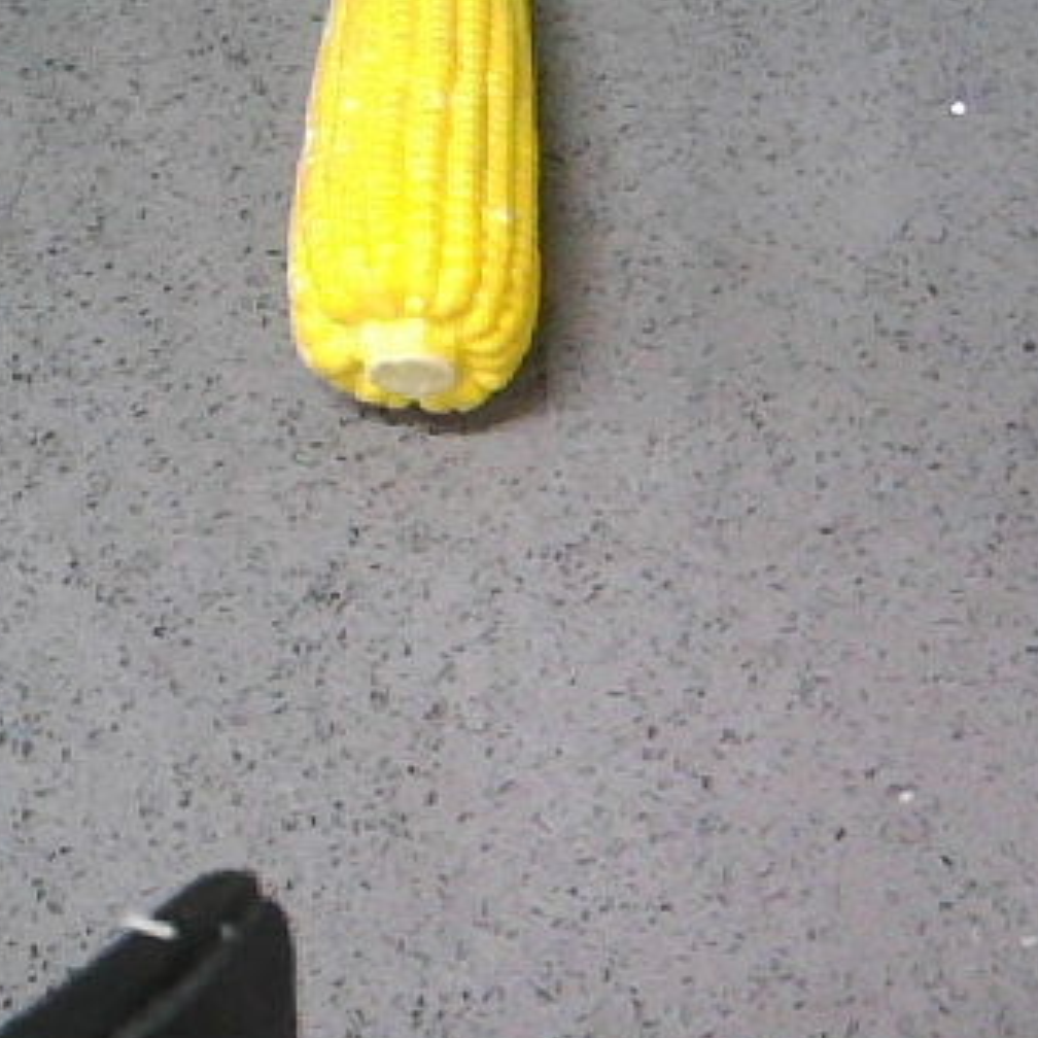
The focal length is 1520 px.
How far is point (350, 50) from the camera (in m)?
0.33
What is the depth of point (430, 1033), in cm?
26.1
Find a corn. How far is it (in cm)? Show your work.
Location: (415, 131)
Edge pixels: (307, 131), (539, 131)
Size in the image = 539 - 307 = 232 px
Actual size ~ 5.0 cm
Depth = focal length * actual size / size in the image = 1520 * 5.0 / 232 = 32.8 cm
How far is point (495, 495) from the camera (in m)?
0.32
